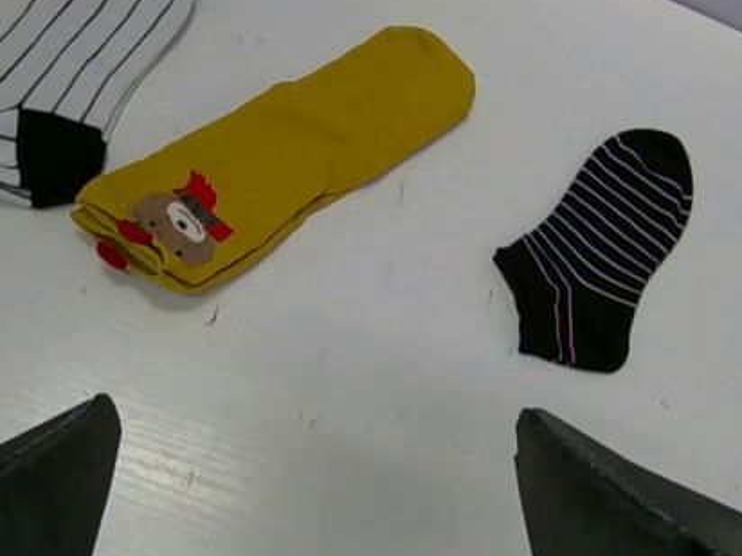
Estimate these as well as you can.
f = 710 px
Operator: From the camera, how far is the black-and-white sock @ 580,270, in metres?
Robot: 0.446 metres
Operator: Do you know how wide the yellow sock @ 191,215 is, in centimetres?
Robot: 8.0 centimetres
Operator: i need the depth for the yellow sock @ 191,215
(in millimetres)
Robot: 396 millimetres
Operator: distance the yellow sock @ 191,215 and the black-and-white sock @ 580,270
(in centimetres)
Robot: 24.2 centimetres
